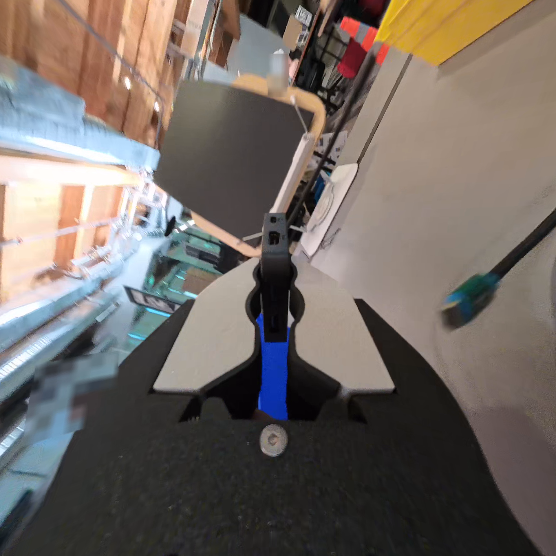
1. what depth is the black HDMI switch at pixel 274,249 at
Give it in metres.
0.112 m
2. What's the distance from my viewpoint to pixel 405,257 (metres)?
0.273 m
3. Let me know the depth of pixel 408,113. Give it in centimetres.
38.3 cm
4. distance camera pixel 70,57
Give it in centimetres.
286.1 cm
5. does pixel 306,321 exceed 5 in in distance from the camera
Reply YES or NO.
NO
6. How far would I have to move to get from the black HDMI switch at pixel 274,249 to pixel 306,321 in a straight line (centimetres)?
4.2 cm
